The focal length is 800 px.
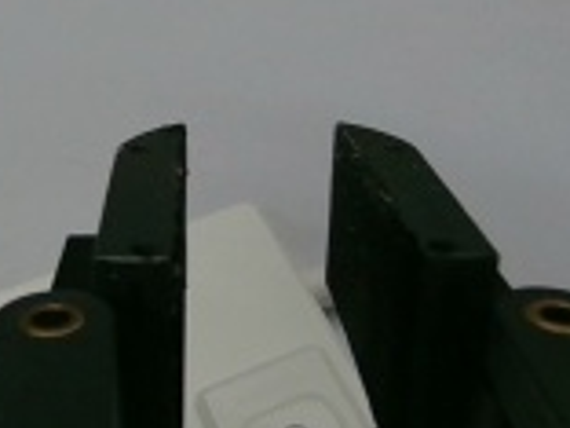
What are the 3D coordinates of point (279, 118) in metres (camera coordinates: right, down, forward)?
(-0.002, -0.030, 0.247)

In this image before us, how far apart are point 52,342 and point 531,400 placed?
40 mm

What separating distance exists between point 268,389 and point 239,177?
83mm

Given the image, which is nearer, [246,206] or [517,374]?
[517,374]

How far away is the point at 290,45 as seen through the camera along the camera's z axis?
0.270 m

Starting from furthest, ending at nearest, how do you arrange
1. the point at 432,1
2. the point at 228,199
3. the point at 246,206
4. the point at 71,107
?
the point at 432,1 > the point at 71,107 > the point at 228,199 > the point at 246,206

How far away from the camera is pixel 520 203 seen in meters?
0.226

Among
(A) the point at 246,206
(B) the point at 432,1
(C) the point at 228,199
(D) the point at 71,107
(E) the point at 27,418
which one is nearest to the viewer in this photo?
(E) the point at 27,418

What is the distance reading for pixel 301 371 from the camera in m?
0.167

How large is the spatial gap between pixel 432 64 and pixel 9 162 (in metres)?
0.139

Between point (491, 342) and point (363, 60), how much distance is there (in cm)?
19.6

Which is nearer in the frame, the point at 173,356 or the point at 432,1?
the point at 173,356

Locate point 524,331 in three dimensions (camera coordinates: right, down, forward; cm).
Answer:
(2.1, 1.0, 7.4)

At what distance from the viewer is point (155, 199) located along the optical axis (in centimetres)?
8.7

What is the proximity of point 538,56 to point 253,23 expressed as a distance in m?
0.095

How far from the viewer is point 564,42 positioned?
10.57 inches

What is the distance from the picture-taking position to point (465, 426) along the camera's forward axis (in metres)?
0.085

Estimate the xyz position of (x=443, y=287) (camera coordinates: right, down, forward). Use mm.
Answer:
(15, 7, 80)

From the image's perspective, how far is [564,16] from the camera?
0.908 feet

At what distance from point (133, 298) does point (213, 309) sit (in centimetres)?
10.2

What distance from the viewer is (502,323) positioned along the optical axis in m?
0.076

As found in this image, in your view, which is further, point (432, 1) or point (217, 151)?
point (432, 1)

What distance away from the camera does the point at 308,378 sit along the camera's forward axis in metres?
0.166
